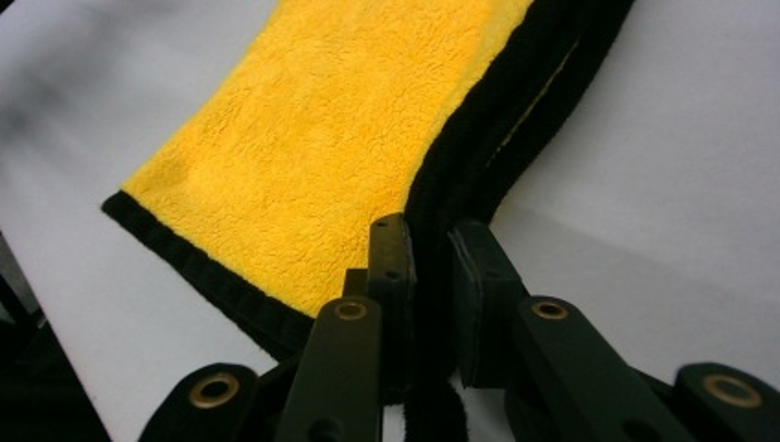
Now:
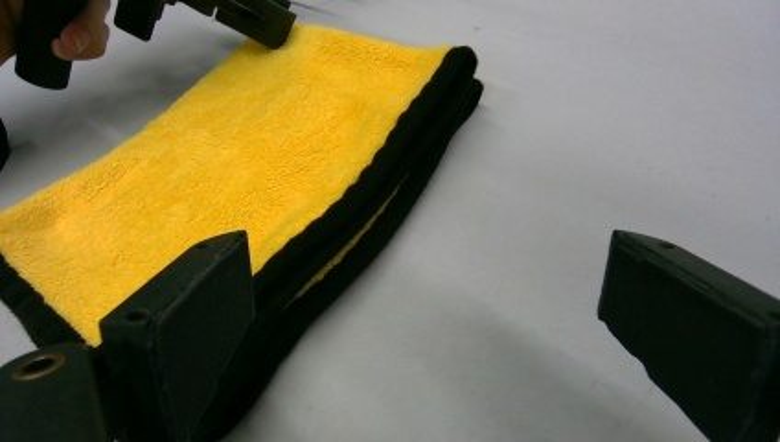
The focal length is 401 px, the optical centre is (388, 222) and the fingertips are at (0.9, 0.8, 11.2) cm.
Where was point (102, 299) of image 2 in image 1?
[267, 246]
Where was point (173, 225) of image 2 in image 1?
[318, 152]
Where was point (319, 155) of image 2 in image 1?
[473, 32]
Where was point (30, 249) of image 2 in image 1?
[176, 205]
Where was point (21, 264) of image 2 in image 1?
[173, 221]
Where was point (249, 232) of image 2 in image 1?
[413, 145]
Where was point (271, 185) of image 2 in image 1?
[423, 81]
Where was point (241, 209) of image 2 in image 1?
[395, 116]
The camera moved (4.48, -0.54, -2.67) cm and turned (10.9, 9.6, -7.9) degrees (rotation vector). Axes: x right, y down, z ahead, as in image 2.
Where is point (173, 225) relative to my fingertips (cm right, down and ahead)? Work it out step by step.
Match in image 1: (318, 152)
Lens distortion: small
Corrected for the turn = (318, 152) rotated by (-10.9, -9.6, 7.9) degrees = (253, 214)
Disparity in x = 253 - 173 = 80 px
Pixels from centre = 253 - 388 = -135 px
Depth = (focal length * move right - pixels from centre * move ahead) / disparity = (401 * 4.48 - (-135) * (-2.67)) / 80 = (1796.48 - 360.45) / 80 = 1436.03 / 80 = 18.0 cm
Right of the camera = (x - centre x) * depth / focal length = (173 - 388) * 18.0 / 401 = -9.7 cm
Down from the camera = (y - centre y) * depth / focal length = (225 - 222) * 18.0 / 401 = 0.1 cm
From the fingertips = (right, down, depth) - fingertips = (-9.7, 0.1, 18.0) - (0.9, 0.8, 11.2) = (-10.6, -0.7, 6.8) cm
Between the fingers? no
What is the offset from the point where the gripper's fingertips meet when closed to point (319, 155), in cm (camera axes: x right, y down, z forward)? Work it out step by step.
Match in image 1: (473, 32)
Lens distortion: small
Corrected for the turn = (473, 32) rotated by (-10.9, -9.6, 7.9) degrees = (419, 130)
Disparity in x = 419 - 319 = 100 px
Pixels from centre = 419 - 388 = 31 px
Depth = (focal length * move right - pixels from centre * move ahead) / disparity = (401 * 4.48 - 31 * (-2.67)) / 100 = (1796.48 - (-82.77)) / 100 = 1879.25 / 100 = 18.8 cm
Right of the camera = (x - centre x) * depth / focal length = (319 - 388) * 18.8 / 401 = -3.2 cm
Down from the camera = (y - centre y) * depth / focal length = (155 - 222) * 18.8 / 401 = -3.1 cm
From the fingertips = (right, down, depth) - fingertips = (-3.2, -3.1, 18.8) - (0.9, 0.8, 11.2) = (-4.1, -3.9, 7.6) cm
Between the fingers? no
